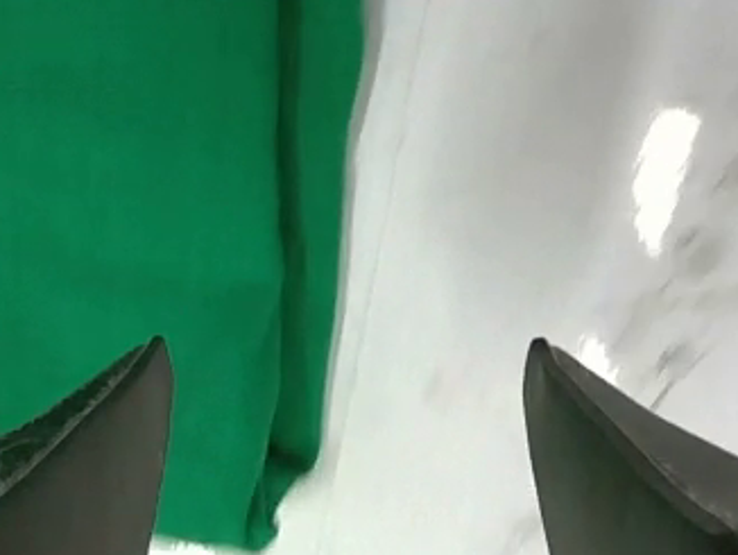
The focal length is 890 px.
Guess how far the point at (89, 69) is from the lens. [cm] 21.9 centimetres.
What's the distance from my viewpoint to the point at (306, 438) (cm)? 26.3 centimetres.
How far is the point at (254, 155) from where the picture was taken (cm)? 22.1 centimetres.
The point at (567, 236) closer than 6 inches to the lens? No.
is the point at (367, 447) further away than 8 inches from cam Yes.
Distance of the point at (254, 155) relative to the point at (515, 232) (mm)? 71 millimetres.
